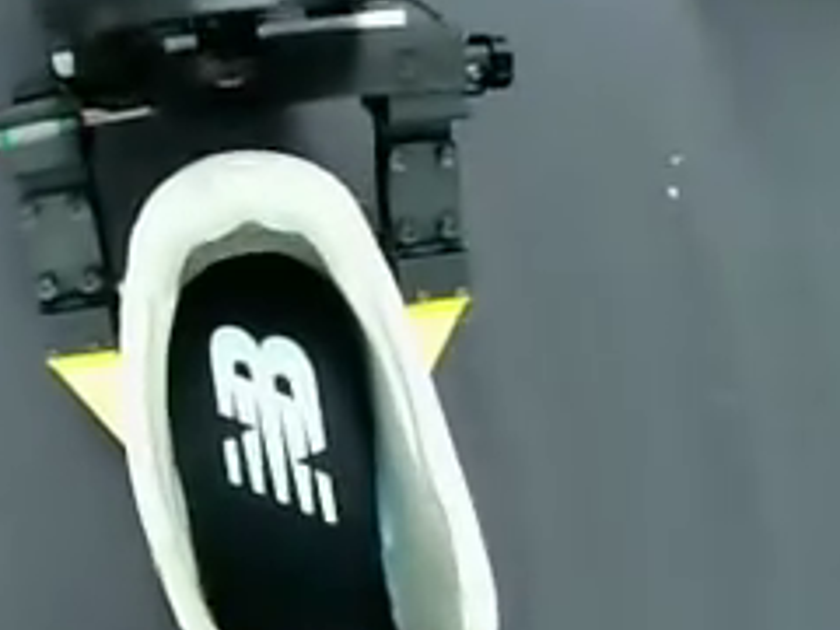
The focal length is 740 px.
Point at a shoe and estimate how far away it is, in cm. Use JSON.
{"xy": [299, 481], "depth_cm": 21.4}
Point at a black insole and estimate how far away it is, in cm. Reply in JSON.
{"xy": [267, 348], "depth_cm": 21.3}
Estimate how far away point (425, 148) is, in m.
0.188
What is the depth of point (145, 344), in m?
0.166
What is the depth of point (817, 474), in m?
0.271
